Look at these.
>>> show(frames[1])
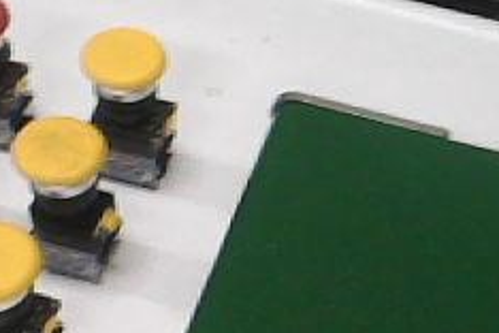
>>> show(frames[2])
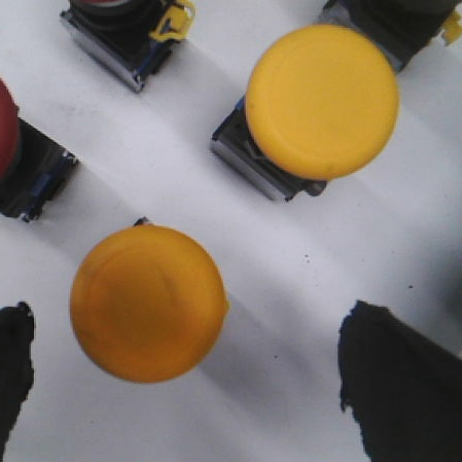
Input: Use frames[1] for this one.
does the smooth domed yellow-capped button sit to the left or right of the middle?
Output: left
